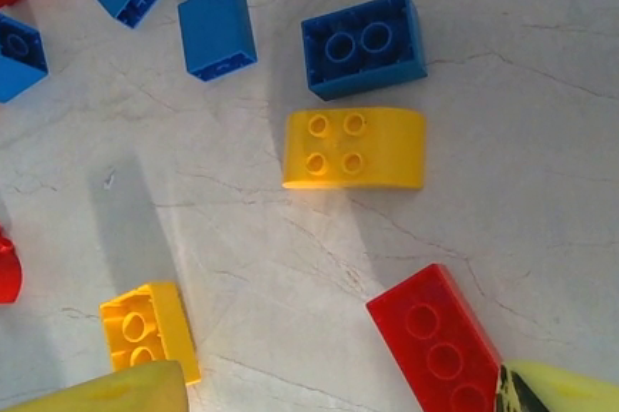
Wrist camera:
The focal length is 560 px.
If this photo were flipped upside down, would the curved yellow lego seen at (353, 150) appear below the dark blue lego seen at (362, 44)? no
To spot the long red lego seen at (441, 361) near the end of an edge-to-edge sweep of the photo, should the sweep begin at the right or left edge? left
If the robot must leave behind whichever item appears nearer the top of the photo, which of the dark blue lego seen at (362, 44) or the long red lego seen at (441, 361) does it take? the long red lego
